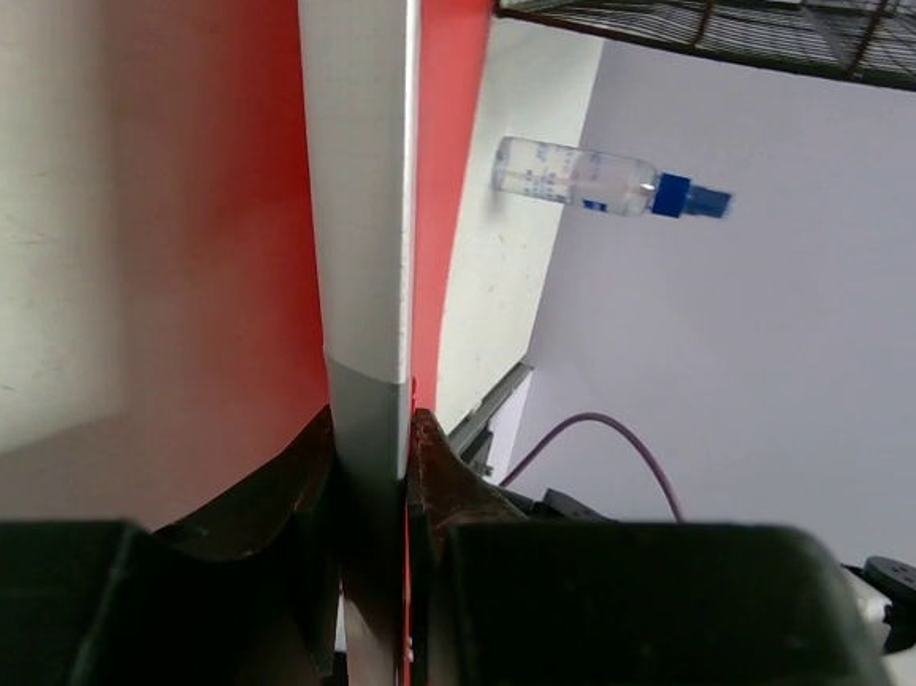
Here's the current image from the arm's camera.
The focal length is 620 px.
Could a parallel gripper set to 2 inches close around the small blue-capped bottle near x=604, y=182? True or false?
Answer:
true
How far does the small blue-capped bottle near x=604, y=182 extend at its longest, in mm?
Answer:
128 millimeters
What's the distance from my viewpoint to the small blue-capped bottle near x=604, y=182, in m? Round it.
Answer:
0.34 meters
